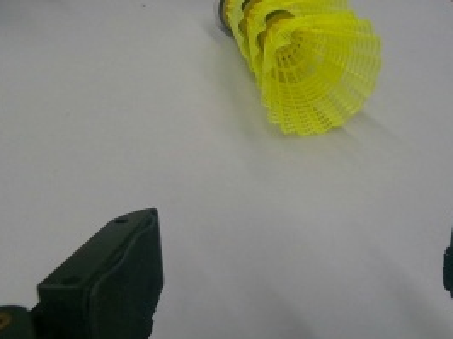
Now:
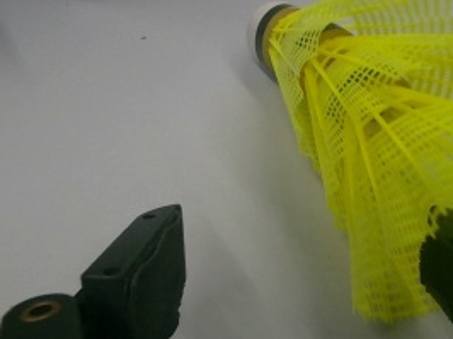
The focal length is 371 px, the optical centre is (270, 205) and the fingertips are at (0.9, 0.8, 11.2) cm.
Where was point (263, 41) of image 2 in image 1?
[224, 7]
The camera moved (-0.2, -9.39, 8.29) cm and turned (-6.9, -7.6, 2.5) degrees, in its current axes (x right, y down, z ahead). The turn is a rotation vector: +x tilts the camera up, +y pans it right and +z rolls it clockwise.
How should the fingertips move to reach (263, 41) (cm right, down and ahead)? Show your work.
Match in image 1: (224, 7)
Lens distortion: small
With the camera's turn undone = (224, 7) rotated by (6.9, 7.6, -2.5) degrees = (262, -51)
Parallax in y = -51 − 41 = -92 px
Pixels from centre = -51 − 205 = -256 px
Depth = (focal length × move down − pixels from centre × move ahead) / parallax = (371 × (-9.39) − (-256) × 8.29) / (-92) = (-3483.69 − (-2122.24)) / (-92) = -1361.45 / (-92) = 14.8 cm
Right of the camera = (x − centre x) × depth / focal length = (263 − 270) × 14.8 / 371 = -0.3 cm
Down from the camera = (y − centre y) × depth / focal length = (41 − 205) × 14.8 / 371 = -6.5 cm
Offset = (right, down, depth) − fingertips = (-0.3, -6.5, 14.8) − (0.9, 0.8, 11.2) = (-1.2, -7.3, 3.6) cm
If I closed now, would that point be between the fingertips? no
